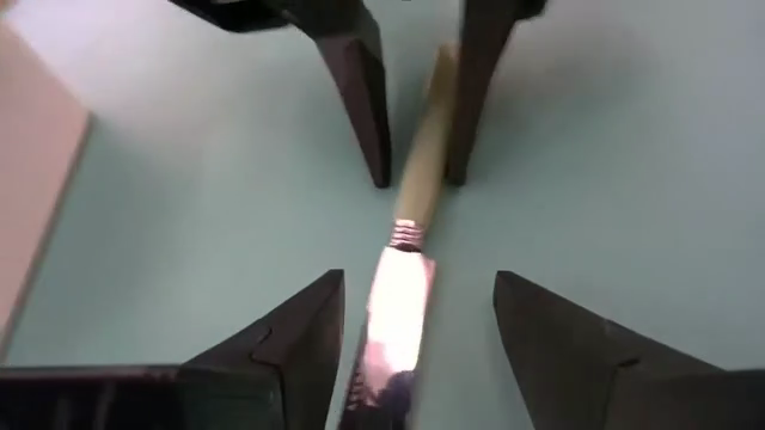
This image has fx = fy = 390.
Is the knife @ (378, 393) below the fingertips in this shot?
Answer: Yes.
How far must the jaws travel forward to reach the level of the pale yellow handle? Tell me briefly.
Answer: 2.0in along the approach axis.
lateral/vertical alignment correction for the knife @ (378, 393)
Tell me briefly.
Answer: 0.5in to the left and 1.3in down.
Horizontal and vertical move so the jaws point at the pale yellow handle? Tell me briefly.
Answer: Roughly 0.2in to the right and 1.0in up.
